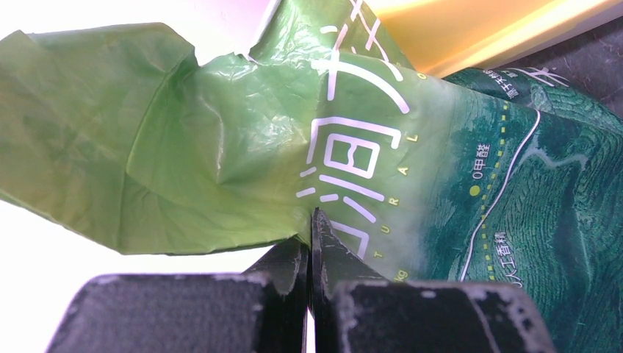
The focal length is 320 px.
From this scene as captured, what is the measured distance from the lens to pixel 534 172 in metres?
0.138

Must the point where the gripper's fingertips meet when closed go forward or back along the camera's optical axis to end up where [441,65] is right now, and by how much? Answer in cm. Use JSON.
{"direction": "forward", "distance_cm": 5.7}

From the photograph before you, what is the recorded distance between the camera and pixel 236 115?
13.8cm

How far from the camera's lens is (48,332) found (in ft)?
1.300

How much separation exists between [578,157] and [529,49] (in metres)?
0.066

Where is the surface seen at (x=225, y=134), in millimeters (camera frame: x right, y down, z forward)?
(-39, -18, 137)

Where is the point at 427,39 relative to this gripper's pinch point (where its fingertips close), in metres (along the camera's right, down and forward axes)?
(0.067, -0.100, 0.037)

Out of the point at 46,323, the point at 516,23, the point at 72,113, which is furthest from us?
the point at 46,323

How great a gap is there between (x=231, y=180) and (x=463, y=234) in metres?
0.105

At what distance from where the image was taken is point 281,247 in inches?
3.91

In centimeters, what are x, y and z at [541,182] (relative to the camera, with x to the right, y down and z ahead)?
(10.0, 0.2, 14.0)

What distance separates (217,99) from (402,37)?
11.8cm

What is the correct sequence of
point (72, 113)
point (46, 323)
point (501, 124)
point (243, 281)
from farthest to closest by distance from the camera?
1. point (46, 323)
2. point (501, 124)
3. point (72, 113)
4. point (243, 281)

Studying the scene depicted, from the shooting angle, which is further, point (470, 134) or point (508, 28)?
point (508, 28)

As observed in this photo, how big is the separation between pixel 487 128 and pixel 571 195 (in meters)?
0.054

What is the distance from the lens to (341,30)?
5.61 inches

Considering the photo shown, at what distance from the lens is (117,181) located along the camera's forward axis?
4.86 inches

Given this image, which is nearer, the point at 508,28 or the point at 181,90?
the point at 181,90

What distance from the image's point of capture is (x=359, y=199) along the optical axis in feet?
0.447

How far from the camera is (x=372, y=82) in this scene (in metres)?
0.131

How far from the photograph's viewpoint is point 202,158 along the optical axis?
5.35 inches

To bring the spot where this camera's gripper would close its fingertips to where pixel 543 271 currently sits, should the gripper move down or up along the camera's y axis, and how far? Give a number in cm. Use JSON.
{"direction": "down", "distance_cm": 2.4}

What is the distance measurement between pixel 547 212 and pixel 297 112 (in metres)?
0.122

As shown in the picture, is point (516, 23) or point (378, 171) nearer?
point (378, 171)

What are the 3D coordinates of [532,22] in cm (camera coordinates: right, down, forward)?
(10.4, -7.5, 15.2)

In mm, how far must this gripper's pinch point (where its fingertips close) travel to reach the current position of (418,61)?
132

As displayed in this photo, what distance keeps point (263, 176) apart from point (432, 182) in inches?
2.84
